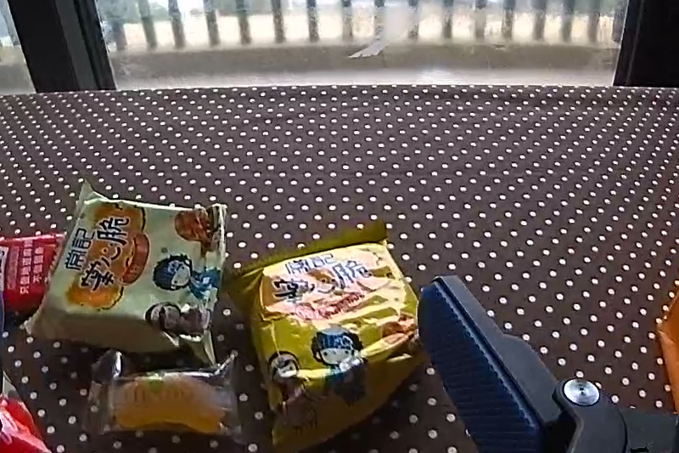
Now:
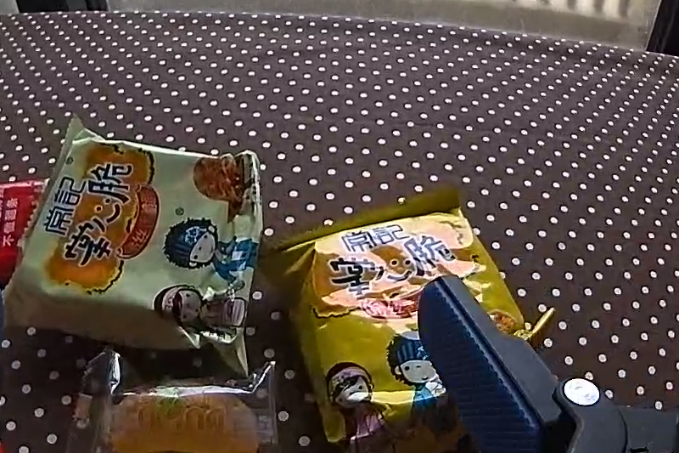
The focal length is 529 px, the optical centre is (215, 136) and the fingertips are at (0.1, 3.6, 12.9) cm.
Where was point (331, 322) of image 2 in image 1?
[272, 324]
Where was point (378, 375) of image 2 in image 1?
[304, 359]
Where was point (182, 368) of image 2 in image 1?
[168, 366]
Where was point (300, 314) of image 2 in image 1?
[253, 321]
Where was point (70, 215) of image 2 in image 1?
[83, 256]
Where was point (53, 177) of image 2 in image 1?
[70, 229]
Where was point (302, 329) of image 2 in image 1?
[254, 331]
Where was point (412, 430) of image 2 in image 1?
[326, 397]
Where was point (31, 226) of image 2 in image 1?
[55, 265]
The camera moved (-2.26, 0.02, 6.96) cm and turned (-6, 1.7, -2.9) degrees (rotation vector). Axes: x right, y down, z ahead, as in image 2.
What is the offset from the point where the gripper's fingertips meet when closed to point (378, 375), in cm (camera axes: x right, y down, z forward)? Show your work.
Same point in image 1: (304, 359)
Lens distortion: too large to triangulate
Depth ≈ 13.6 cm
Right of the camera ≈ 4.7 cm
Down from the camera ≈ 6.9 cm
From the fingertips = (right, down, depth) − fingertips = (4.7, 6.9, 13.6) − (0.1, 3.6, 12.9) = (4.6, 3.3, 0.7) cm
Is that point where the fingertips would close? no
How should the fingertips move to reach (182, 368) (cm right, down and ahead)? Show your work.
Same point in image 1: (168, 366)
Lens distortion: noticeable, but triangulation still works here
Without the rotation = (168, 366) rotated by (6, -1.7, 2.9) degrees = (144, 301)
Parallax in y = 301 − 368 = -67 px
Pixels from centre = 301 − 136 = 165 px
Depth = (focal length × move down − pixels from centre × move ahead) ÷ parallax = (529 × 0.02 − 165 × 6.96) ÷ (-67) = (10.58 − 1148.4) ÷ (-67) = -1137.82 ÷ (-67) = 17.0 cm
Right of the camera ≈ -1.2 cm
Down from the camera ≈ 8.0 cm
From the fingertips = (right, down, depth) − fingertips = (-1.2, 8.0, 17.0) − (0.1, 3.6, 12.9) = (-1.3, 4.4, 4.1) cm
Is that point where the fingertips would close? no
